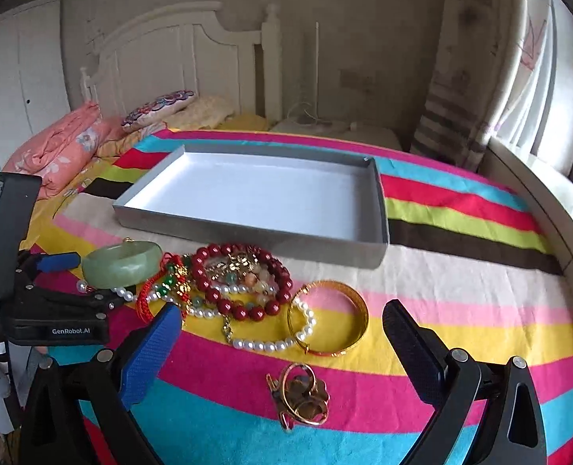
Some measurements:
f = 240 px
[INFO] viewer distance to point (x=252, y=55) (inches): 34.2
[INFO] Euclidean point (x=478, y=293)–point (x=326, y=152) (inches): 9.9
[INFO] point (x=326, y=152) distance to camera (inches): 12.3
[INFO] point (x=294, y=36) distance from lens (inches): 31.6
